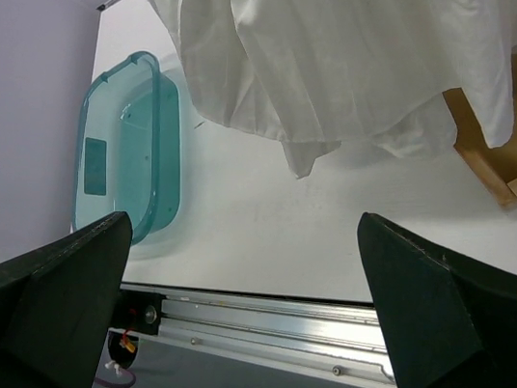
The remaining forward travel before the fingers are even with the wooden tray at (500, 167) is 17.5 cm.
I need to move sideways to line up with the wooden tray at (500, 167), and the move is 27.4 cm right.
